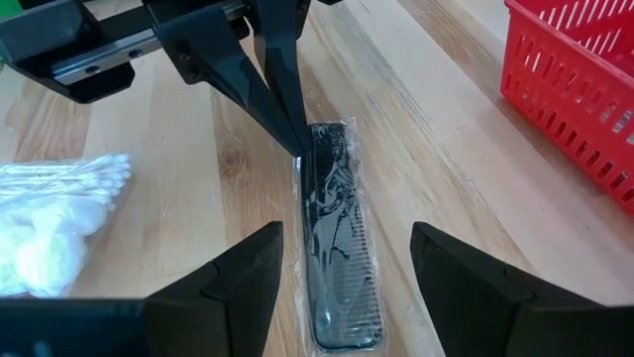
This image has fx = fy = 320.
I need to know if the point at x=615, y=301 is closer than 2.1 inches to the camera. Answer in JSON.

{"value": false}

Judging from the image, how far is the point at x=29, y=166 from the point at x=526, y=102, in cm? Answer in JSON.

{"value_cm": 29.0}

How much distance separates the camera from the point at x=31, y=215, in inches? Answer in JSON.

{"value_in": 5.9}

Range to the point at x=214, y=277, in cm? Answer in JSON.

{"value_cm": 6.6}

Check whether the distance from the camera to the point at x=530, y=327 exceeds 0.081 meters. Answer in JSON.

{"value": false}

